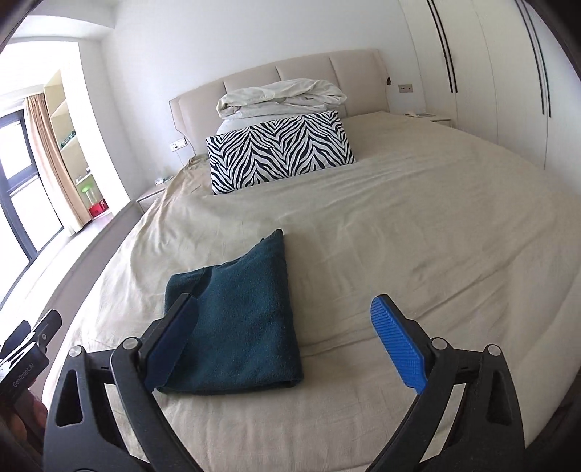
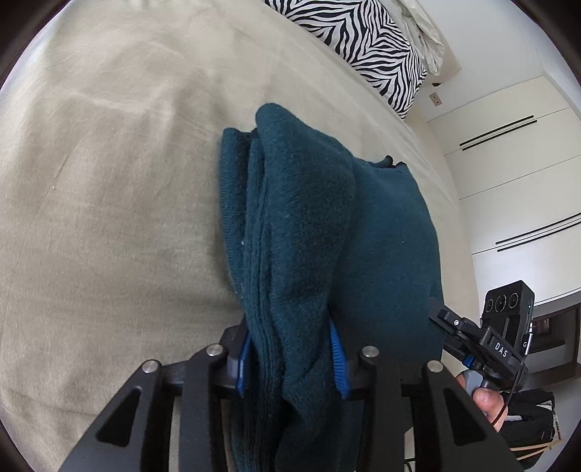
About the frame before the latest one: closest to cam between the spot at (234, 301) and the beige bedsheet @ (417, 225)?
The spot at (234, 301).

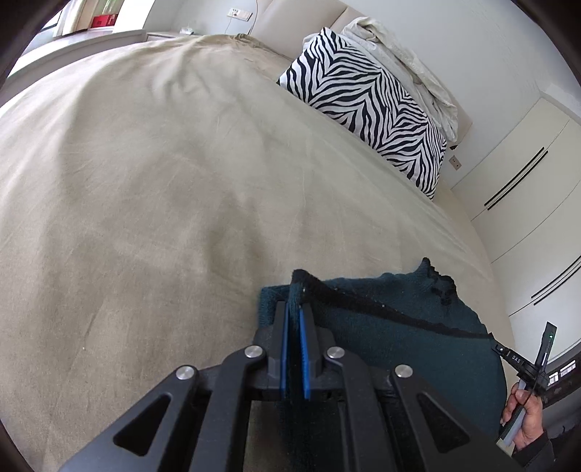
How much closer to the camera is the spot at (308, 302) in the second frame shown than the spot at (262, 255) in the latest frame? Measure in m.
0.045 m.

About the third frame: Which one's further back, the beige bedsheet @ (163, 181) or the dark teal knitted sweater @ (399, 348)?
The dark teal knitted sweater.

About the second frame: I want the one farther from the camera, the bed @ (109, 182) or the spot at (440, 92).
The spot at (440, 92).

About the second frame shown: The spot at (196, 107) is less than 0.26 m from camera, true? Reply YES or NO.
YES.

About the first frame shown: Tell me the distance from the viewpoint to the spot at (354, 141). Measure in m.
Approximately 0.992 m.

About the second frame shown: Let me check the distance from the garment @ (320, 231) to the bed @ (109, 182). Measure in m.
Approximately 0.102 m.

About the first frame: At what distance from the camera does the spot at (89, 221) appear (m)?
Approximately 1.763 m.

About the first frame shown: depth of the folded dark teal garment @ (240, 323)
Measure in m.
Approximately 0.309 m.

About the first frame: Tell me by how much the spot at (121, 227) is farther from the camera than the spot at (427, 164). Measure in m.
Approximately 0.877 m.

